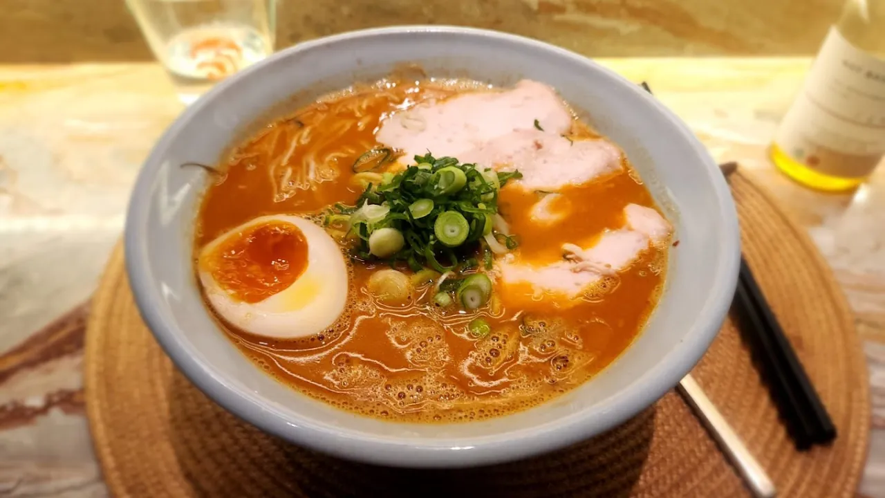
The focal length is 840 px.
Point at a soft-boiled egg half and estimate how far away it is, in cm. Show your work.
Position in the image: (275, 277)
Edges: (198, 264), (346, 289)
Span in the image = sqrt((346 - 198)^2 + (289 - 264)^2) = 150 px
Physical span ≈ 5.5 cm
Distance from the camera = focal length * physical span / span in the image = 840 * 5.5 / 150 = 30.8 cm
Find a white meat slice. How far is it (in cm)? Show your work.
Position in the image: (474, 120)
Edges: (375, 136), (565, 104)
Span in the image = sqrt((565 - 375)^2 + (136 - 104)^2) = 193 px
Physical span ≈ 8.6 cm
Distance from the camera = focal length * physical span / span in the image = 840 * 8.6 / 193 = 37.4 cm
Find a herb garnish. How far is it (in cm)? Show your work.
Position in the image: (426, 215)
Edges: (326, 224), (521, 176)
Span in the image = sqrt((521 - 326)^2 + (224 - 176)^2) = 201 px
Physical span ≈ 7.5 cm
Distance from the camera = focal length * physical span / span in the image = 840 * 7.5 / 201 = 31.3 cm
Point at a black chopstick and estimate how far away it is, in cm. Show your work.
Position in the image: (779, 363)
Edges: (644, 81), (818, 443)
Span in the image = sqrt((818 - 644)^2 + (443 - 81)^2) = 402 px
Physical span ≈ 15.4 cm
Distance from the camera = focal length * physical span / span in the image = 840 * 15.4 / 402 = 32.2 cm
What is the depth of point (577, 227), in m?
0.336
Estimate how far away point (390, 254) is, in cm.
31.2
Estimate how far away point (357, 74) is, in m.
0.380
